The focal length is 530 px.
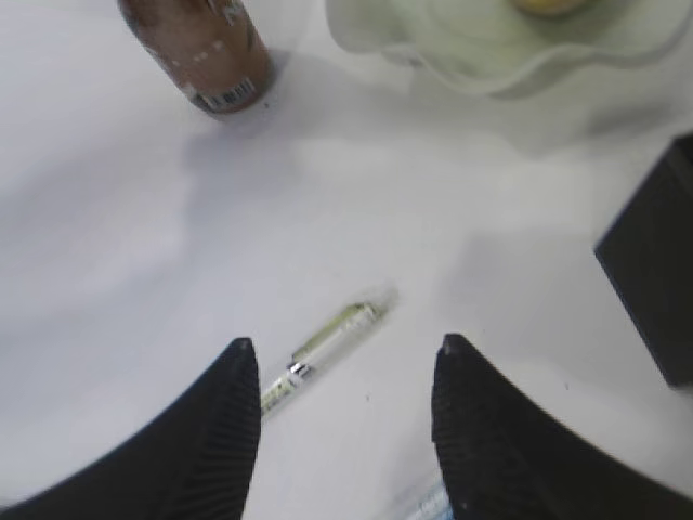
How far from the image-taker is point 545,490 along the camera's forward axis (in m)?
0.065

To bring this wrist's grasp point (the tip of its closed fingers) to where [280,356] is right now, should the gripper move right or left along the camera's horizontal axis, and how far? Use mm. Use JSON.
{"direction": "left", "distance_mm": 34}

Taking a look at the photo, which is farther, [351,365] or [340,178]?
[340,178]

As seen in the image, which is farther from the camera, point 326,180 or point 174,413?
point 326,180

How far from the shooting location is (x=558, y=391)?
0.242 m

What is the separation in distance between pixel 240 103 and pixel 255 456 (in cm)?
25.0

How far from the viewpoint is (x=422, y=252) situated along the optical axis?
0.277 metres

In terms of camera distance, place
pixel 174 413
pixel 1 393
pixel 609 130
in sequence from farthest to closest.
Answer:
pixel 1 393, pixel 609 130, pixel 174 413

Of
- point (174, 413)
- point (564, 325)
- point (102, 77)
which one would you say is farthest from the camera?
point (102, 77)

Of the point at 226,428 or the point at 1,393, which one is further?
the point at 1,393

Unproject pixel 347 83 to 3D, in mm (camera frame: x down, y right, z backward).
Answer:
(-94, -1, -321)

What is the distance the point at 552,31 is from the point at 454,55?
0.178 ft

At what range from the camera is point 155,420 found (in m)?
0.084

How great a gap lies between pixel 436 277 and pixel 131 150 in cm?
21.3

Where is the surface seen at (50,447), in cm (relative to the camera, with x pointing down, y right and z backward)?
(11.3, -16.2, -29.0)

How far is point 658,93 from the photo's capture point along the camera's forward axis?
0.276 meters

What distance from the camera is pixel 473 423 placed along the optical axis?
0.090 m

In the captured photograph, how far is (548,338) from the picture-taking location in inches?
9.83

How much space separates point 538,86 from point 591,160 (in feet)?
0.169

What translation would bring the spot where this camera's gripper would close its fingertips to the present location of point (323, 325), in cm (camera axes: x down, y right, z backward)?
(1.9, -1.2, -15.4)

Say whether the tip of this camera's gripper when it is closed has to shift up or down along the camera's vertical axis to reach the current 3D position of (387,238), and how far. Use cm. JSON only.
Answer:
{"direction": "up", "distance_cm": 2.6}

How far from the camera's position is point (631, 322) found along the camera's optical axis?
0.800 feet

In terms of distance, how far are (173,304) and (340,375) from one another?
105mm

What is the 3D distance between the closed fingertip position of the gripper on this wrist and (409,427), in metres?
0.148

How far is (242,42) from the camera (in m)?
0.292

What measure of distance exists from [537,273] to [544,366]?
0.145ft

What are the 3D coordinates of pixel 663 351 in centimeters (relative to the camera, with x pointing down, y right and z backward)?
(4.7, 13.2, -22.4)
